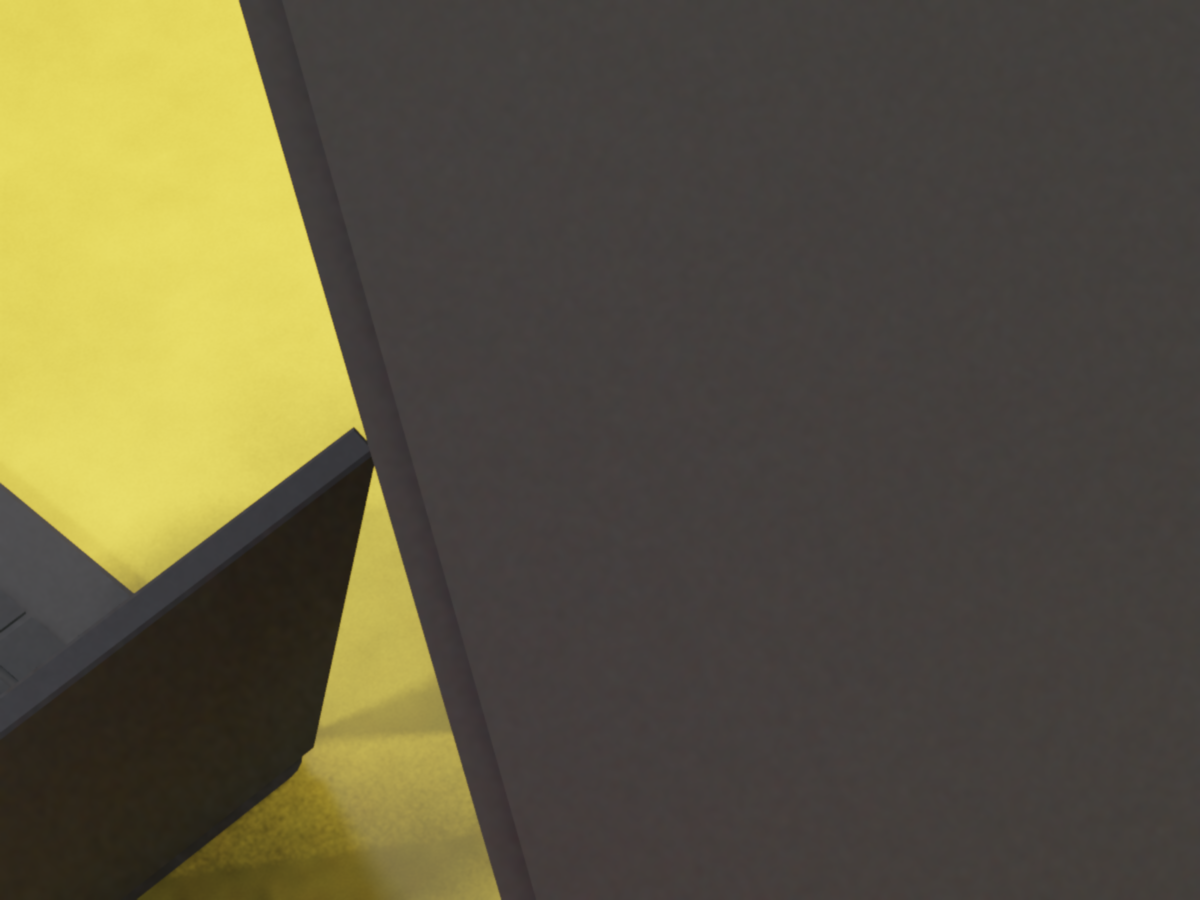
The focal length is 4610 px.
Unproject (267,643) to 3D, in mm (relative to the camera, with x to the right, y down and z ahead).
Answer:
(-79, 46, 1092)

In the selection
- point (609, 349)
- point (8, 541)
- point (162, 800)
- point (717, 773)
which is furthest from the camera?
point (8, 541)

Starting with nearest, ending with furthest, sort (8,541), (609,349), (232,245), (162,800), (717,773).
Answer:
(609,349) < (717,773) < (162,800) < (8,541) < (232,245)

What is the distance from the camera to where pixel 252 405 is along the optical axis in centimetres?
130.3

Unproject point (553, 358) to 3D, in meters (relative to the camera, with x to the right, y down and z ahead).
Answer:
(-0.006, -0.013, 0.643)

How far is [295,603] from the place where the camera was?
108.3 centimetres

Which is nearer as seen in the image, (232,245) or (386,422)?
(386,422)

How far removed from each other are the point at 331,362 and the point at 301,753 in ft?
0.491

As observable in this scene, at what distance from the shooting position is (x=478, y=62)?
0.601 m

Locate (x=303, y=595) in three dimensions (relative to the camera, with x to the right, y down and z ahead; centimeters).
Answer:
(-7.0, 3.4, 108.2)

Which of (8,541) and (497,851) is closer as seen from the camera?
(497,851)

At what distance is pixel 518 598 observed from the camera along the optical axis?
681 millimetres

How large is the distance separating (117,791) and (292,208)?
0.299m

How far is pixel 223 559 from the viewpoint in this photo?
40.02 inches

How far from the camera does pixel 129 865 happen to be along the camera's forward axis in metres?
1.162

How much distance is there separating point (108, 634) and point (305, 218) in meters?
0.392

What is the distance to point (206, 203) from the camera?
1361 millimetres

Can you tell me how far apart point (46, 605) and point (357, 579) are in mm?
84

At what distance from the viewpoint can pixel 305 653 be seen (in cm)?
112.5

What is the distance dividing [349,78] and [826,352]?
0.084m

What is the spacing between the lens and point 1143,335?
644 millimetres

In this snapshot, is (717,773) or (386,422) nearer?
(386,422)

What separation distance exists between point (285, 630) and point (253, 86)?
336 mm
